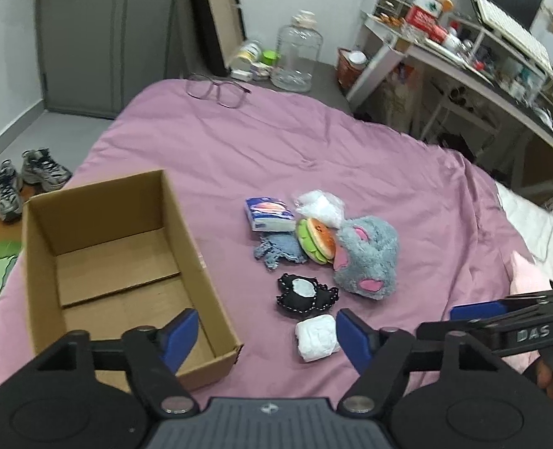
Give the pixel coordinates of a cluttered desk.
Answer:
(479, 58)

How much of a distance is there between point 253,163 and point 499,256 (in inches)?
19.07

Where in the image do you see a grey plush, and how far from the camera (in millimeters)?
[365, 260], 318 millimeters

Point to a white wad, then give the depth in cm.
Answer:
(316, 337), 28.5 cm

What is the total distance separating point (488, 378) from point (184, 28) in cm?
81.8

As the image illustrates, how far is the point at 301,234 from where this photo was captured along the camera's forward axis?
364mm

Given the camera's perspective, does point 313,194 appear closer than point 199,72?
Yes

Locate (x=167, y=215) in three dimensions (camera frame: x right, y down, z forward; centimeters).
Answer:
(-11.7, -1.0, 31.8)

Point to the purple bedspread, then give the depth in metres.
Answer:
(355,162), 0.557 metres

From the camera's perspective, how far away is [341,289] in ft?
1.170

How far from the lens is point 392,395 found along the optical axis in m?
0.061

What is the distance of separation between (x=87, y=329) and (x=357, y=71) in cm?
86.4

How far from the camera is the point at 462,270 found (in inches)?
15.63

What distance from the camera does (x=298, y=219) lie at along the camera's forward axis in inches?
16.77

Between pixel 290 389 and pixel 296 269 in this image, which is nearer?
pixel 290 389

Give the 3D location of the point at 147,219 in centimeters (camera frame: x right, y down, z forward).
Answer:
(-14.6, -0.7, 33.1)

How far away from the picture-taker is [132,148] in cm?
43.8

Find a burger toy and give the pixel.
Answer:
(315,240)

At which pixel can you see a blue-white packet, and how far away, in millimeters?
(270, 214), 363 millimeters

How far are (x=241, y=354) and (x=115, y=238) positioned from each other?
0.632ft

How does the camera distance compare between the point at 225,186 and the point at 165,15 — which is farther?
the point at 165,15

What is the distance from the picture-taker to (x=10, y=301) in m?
0.238

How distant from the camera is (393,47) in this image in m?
0.570
